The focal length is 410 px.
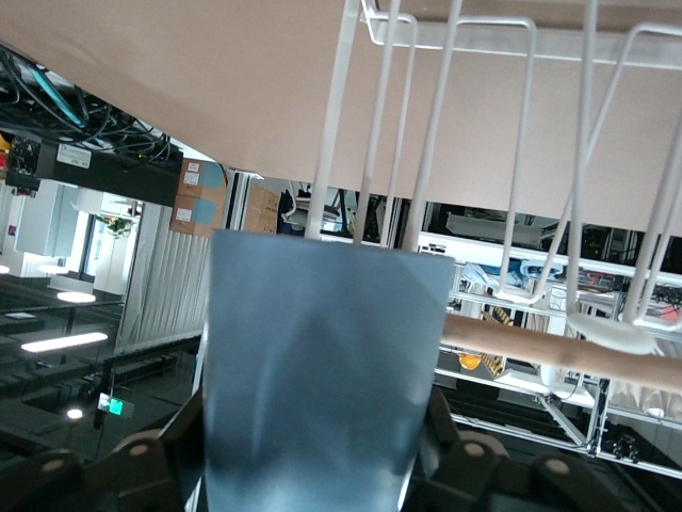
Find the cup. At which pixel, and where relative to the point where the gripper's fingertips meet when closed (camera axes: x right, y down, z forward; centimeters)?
(321, 364), offset (0.4, -3.4, -5.0)

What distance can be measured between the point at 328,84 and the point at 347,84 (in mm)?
18

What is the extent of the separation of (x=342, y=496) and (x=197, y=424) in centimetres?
5.1

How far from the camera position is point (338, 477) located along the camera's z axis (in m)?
0.119

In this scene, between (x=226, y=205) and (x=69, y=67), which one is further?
(x=226, y=205)

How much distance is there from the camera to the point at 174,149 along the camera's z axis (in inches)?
32.89

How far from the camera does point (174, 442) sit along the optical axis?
0.384ft

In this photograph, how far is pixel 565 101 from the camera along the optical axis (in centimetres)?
31.4

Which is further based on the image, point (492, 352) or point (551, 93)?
point (551, 93)

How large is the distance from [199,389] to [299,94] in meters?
0.326

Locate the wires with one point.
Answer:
(426, 160)

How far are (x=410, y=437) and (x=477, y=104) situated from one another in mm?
308

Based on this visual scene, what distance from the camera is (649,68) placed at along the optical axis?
25.3cm

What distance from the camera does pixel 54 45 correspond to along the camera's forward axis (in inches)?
15.61

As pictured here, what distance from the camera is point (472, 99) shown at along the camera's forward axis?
34.2 centimetres

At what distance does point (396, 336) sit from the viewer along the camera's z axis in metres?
0.116

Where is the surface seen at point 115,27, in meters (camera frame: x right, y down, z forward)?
(-0.185, -0.188, 0.330)

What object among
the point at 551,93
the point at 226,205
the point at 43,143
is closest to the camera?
the point at 551,93

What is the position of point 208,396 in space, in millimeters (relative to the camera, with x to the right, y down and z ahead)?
(-40, 40, 121)
